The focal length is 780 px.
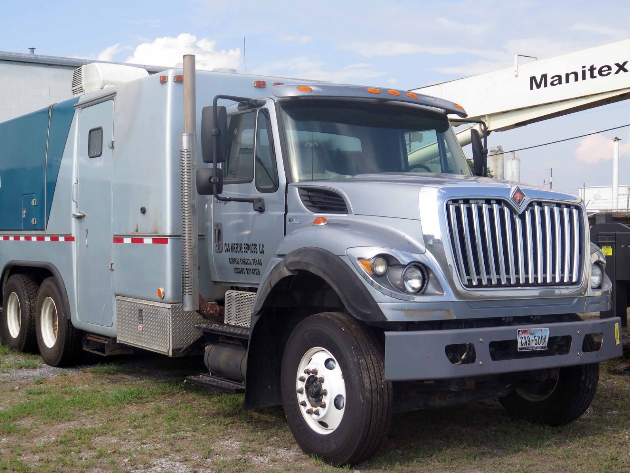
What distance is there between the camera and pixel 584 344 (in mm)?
5657

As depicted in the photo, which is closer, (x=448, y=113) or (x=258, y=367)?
(x=258, y=367)

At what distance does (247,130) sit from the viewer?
21.1 feet

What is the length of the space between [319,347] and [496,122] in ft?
22.2

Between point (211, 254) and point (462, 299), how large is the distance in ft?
8.75

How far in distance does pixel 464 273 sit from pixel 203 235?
278 centimetres

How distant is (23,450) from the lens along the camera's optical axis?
5.78 metres

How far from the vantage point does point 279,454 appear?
5622 millimetres

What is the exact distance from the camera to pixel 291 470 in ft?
17.1

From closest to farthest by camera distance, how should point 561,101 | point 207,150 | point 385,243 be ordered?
1. point 385,243
2. point 207,150
3. point 561,101

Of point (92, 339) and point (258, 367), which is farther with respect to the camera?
point (92, 339)

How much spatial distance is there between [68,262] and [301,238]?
164 inches

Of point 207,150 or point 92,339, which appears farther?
point 92,339

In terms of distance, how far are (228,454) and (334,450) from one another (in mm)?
895

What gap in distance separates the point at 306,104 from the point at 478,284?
207 cm

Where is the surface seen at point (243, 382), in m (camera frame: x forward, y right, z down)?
(6.13, -0.56, 1.14)

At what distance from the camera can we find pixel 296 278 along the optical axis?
5668 mm

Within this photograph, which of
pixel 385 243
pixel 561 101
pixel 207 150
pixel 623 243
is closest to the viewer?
pixel 385 243

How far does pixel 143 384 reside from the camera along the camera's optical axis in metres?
8.12

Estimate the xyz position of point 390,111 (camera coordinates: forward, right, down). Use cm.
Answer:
(658, 63, -105)

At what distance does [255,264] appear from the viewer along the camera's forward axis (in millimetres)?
6379

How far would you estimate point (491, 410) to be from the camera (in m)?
6.94

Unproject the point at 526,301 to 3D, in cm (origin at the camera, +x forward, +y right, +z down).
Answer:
(535, 145, 44)
